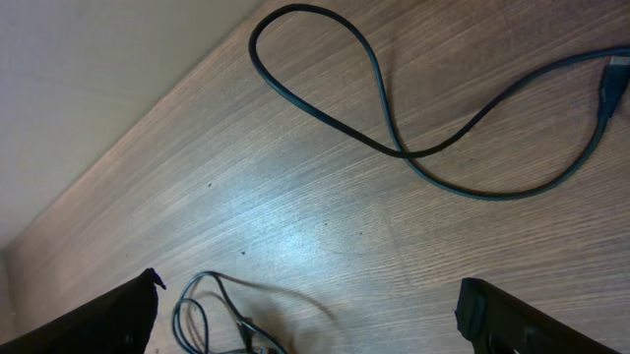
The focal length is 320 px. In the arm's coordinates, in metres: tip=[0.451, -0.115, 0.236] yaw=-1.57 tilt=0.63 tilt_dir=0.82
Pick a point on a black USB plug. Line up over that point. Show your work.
Black USB plug: at (615, 77)
Where the gripper would land: (432, 208)
Gap right in the picture ≈ 0.132 m
Gap up in the picture ≈ 0.109 m
Picture right, in the arm's axes = (cos(yaw), sin(yaw)) = (cos(-1.57), sin(-1.57)) = (0.001, -1.000)
Picture up, in the arm's axes = (-sin(yaw), cos(yaw)) = (1.000, 0.001)
Move = gap right × picture right + gap up × picture up = 0.132 × (0.001, -1.000) + 0.109 × (1.000, 0.001) = (0.109, -0.132) m
Goal = tip + move = (0.451, -0.115) + (0.109, -0.132) = (0.560, -0.247) m
Distance to move = √(0.109² + (-0.132)²) = 0.171 m
Lined up already (within 0.02 m)? 0.171 ≥ 0.02, so no
